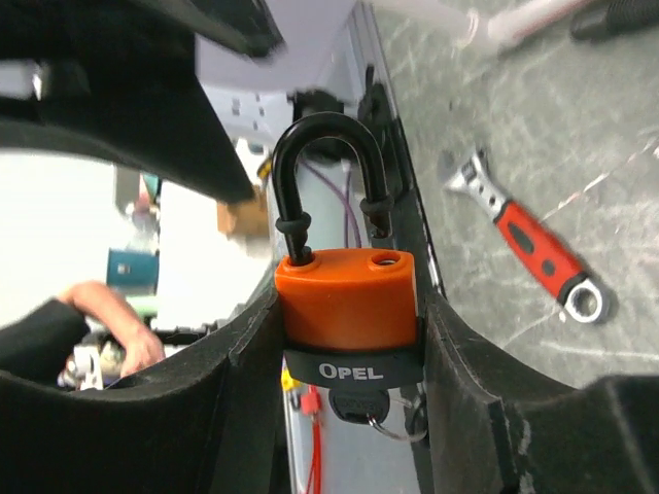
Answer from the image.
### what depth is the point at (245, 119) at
53.2 centimetres

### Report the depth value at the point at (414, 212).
55.6 centimetres

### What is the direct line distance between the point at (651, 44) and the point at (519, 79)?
12.5 centimetres

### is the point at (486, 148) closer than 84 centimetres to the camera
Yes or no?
Yes

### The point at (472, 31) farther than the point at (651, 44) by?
11.1 centimetres

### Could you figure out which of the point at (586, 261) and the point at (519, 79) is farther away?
The point at (519, 79)

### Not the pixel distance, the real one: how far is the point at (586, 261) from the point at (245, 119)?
39.3 centimetres

